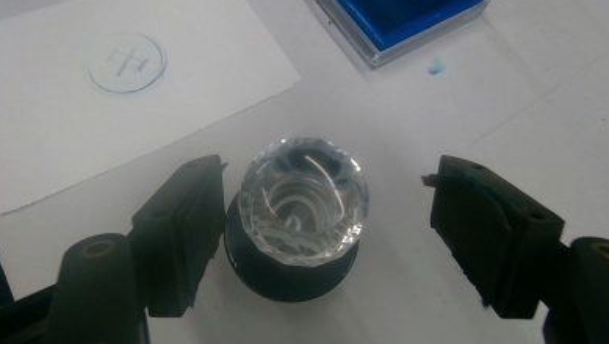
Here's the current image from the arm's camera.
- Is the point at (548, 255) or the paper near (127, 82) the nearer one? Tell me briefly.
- The point at (548, 255).
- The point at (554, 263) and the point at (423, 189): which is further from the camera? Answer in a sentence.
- The farther one is the point at (423, 189).
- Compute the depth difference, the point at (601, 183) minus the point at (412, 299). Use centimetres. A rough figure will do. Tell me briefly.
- About 3 centimetres further away.
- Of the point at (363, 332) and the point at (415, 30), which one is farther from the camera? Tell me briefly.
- The point at (415, 30).
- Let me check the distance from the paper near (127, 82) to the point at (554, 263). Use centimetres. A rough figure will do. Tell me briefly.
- Around 18 centimetres.
